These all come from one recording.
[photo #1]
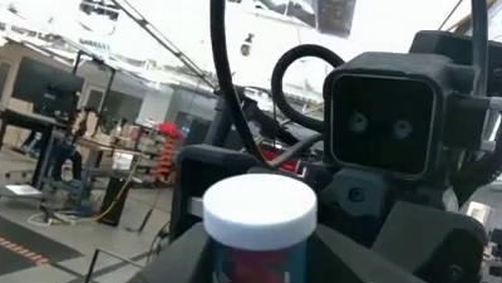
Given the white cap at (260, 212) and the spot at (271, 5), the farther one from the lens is the spot at (271, 5).
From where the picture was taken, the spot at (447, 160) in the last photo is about 17.4 cm away.
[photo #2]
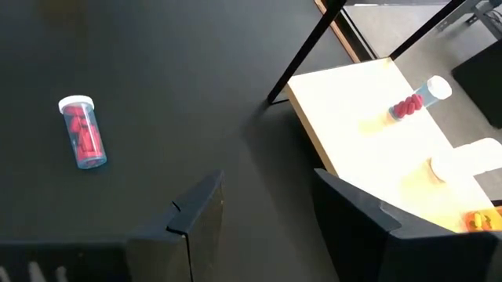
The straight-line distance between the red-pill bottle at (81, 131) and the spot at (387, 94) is 35.4 cm.
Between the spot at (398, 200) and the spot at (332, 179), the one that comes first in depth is the spot at (332, 179).
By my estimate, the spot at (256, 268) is 23.8 cm from the camera.
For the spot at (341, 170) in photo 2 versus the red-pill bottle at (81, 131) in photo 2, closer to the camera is the red-pill bottle at (81, 131) in photo 2.
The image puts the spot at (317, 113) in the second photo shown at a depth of 28.3 cm.
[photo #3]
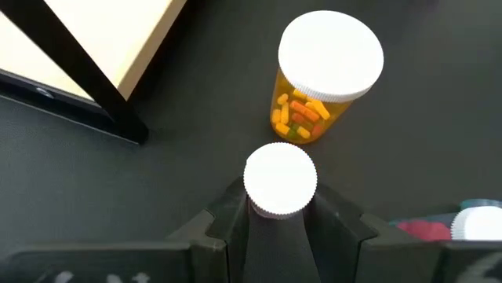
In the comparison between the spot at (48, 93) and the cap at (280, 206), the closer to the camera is the cap at (280, 206).
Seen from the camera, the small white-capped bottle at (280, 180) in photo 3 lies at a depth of 9.2 cm.
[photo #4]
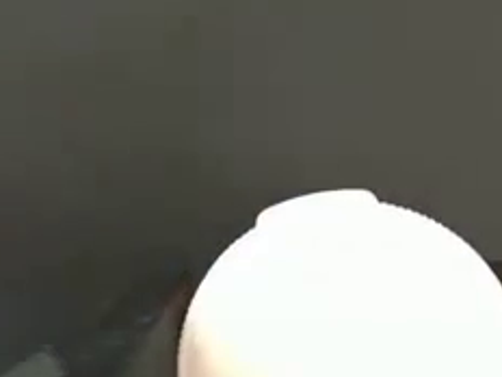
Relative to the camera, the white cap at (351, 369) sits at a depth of 9.4 cm.
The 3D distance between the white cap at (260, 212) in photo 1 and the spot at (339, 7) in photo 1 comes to 430.5 cm.
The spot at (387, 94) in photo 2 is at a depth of 33.7 cm.
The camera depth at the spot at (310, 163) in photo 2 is 30.6 cm.
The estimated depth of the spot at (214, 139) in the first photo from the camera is 97.9 cm.
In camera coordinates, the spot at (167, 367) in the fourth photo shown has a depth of 8.8 cm.
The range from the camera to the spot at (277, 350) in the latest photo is 9.5 cm.
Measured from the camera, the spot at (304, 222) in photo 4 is 9.5 cm away.
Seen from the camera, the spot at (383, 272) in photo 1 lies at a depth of 7.6 cm.
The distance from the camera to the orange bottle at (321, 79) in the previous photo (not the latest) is 10.6 cm.
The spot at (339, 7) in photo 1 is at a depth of 410.4 cm.
